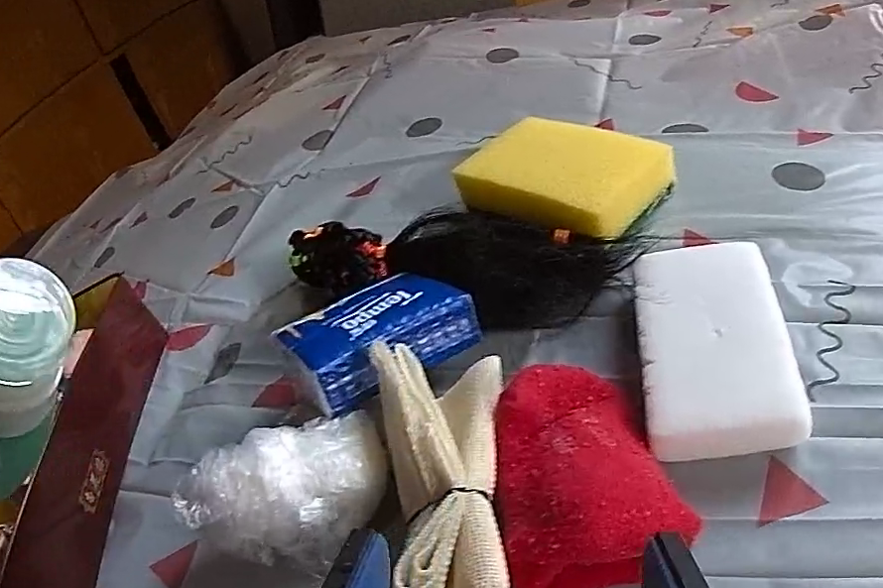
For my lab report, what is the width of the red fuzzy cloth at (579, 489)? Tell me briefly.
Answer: Somewhere near 5.3 centimeters.
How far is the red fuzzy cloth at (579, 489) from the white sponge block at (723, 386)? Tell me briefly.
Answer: Approximately 6.8 centimeters.
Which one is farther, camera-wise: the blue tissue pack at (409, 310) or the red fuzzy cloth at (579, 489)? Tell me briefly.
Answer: The blue tissue pack, by depth.
